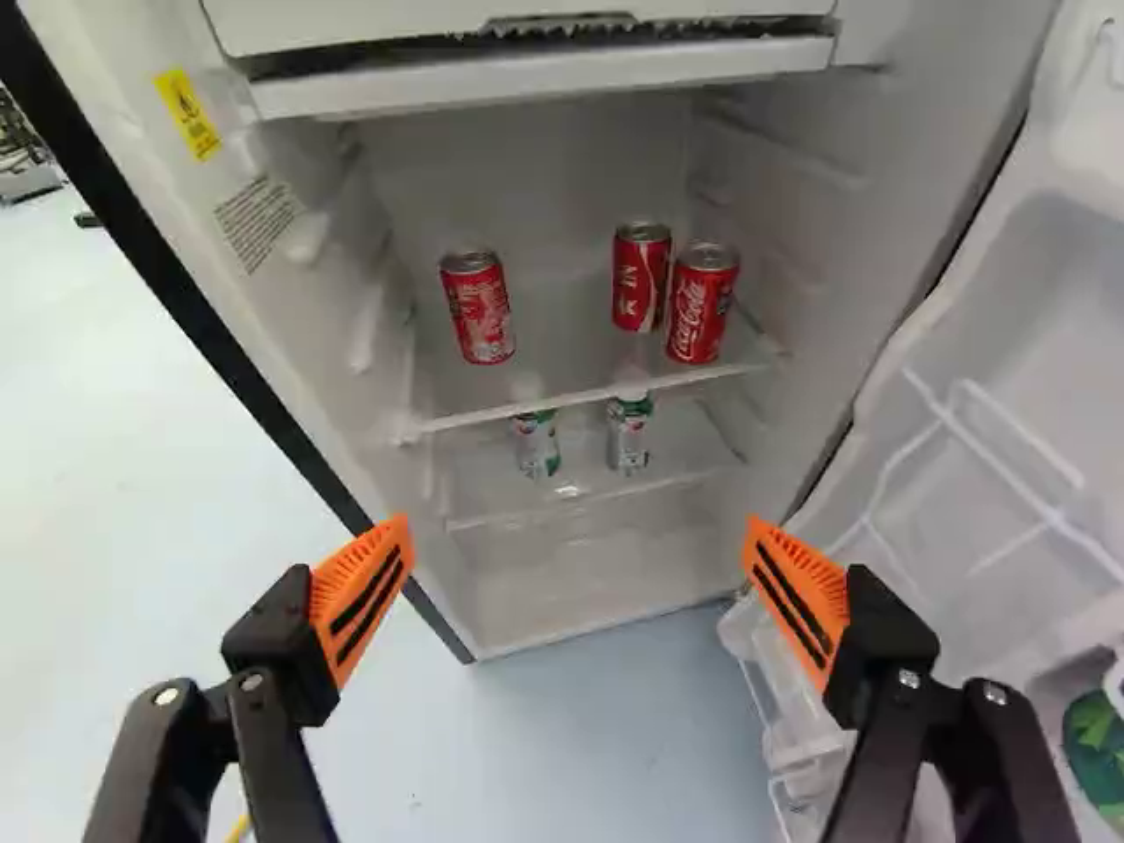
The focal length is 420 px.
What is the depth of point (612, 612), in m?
0.63
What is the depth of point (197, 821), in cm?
9.0
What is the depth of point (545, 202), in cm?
52.9
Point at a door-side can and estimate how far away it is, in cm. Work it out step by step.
Location: (701, 304)
Edges: (686, 362), (710, 243)
Size in pixels = √((710 − 686)² + (362 − 243)²) = 121 px
Actual size ≈ 10.9 cm
Distance from the camera = focal length × actual size / size in pixels = 420 × 10.9 / 121 = 37.8 cm
